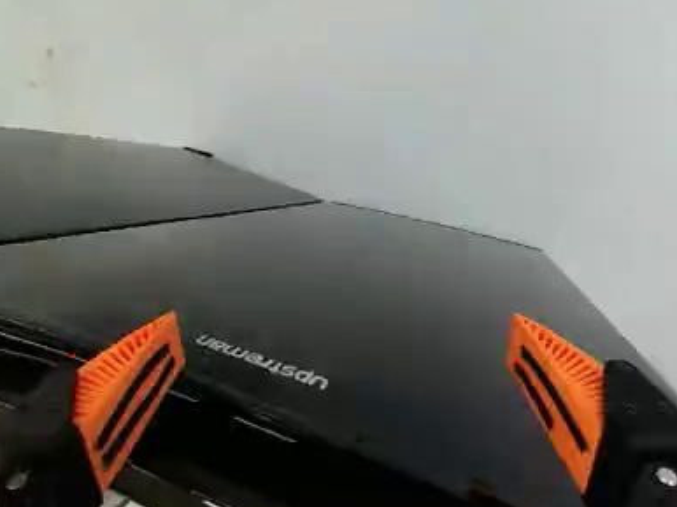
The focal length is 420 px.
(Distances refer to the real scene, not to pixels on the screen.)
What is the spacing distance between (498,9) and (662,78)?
32.2 centimetres

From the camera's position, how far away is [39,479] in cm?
10.7

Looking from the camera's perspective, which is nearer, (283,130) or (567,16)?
(567,16)

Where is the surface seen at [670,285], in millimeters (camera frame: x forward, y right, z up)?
(769, 621, -58)

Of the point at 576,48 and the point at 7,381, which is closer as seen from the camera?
the point at 7,381

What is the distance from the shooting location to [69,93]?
3.820ft

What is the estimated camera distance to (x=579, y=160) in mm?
789

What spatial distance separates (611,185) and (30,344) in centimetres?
89.6

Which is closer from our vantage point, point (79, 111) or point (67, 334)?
point (67, 334)

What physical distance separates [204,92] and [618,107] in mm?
906

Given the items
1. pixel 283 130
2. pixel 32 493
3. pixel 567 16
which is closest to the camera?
pixel 32 493

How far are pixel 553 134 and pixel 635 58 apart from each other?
7.32 inches

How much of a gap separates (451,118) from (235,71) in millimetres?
527

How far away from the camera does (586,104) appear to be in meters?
0.770

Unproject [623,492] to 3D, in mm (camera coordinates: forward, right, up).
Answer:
(112, 76, -63)

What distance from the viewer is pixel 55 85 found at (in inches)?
46.29

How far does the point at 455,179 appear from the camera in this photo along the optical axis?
86.8cm

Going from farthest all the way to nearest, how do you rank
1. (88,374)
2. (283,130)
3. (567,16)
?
(283,130) → (567,16) → (88,374)

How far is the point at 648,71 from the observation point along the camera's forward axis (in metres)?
0.731

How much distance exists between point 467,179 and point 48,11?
1240 millimetres

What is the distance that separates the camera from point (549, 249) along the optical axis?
829 mm

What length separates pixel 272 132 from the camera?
98.7cm

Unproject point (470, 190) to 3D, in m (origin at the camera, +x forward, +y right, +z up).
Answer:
(0.861, 0.277, 0.133)
